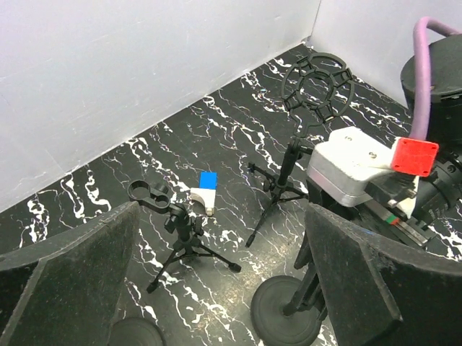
The tripod stand located at (188, 227) lies roughly 9 inches from the fingertips.
The distance separating the red block located at (414, 155) from the fingertips is 4 inches.
